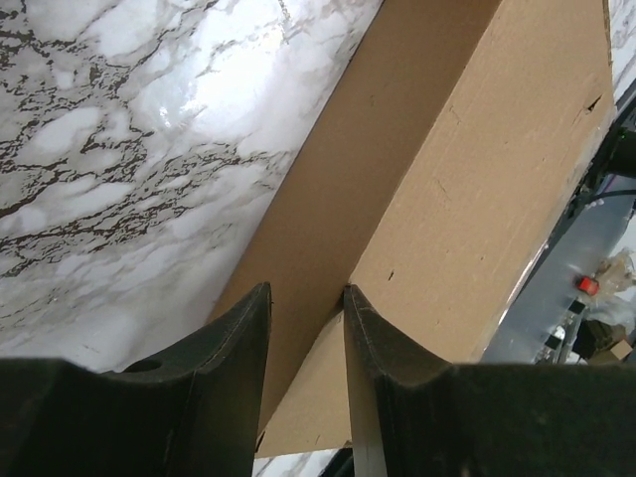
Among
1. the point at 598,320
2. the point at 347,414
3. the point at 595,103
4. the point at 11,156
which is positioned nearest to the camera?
the point at 11,156

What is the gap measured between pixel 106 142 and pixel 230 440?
101 millimetres

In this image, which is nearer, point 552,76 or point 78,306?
point 78,306

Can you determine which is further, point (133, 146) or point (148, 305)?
point (148, 305)

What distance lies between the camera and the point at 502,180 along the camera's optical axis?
0.203m

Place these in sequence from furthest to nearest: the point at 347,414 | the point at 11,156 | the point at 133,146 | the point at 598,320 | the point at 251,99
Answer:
the point at 598,320
the point at 347,414
the point at 251,99
the point at 133,146
the point at 11,156

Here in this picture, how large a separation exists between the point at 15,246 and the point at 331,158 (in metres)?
0.119

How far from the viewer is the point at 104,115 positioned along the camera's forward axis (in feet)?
0.404

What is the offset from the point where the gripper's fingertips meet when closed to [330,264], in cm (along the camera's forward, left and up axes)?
(0.7, -1.0, 1.0)

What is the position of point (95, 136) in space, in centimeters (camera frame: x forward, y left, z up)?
(12.4, 7.2, 3.4)

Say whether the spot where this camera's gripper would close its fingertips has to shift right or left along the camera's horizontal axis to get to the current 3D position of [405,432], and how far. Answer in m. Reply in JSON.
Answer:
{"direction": "right", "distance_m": 0.017}

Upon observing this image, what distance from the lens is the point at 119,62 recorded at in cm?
12.0

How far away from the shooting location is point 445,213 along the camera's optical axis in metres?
0.177

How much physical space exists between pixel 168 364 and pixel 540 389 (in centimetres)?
6.5

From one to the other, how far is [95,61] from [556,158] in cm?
25.0

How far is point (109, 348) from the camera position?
157mm

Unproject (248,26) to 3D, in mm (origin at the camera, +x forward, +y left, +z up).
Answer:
(143, 27, 80)

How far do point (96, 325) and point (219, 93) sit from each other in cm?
10.0

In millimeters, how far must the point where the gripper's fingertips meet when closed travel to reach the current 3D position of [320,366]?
32

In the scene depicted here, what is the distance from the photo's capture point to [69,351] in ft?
0.479

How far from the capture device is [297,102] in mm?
172

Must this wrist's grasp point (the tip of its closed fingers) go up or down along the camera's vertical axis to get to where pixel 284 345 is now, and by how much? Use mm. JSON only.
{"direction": "down", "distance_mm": 23}

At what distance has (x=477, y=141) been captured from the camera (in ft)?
0.565

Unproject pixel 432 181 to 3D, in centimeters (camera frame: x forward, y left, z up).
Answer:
(16.1, -4.6, 2.6)

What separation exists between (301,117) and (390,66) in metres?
0.044

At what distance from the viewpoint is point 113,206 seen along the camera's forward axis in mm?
136
